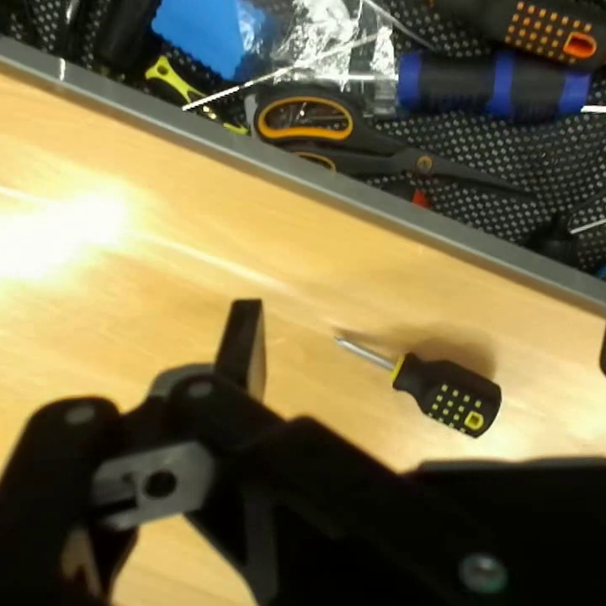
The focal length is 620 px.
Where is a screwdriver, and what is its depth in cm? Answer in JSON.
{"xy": [452, 392], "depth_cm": 33.3}
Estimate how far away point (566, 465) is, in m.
0.094
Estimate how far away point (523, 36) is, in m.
0.359
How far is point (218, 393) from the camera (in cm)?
10.9
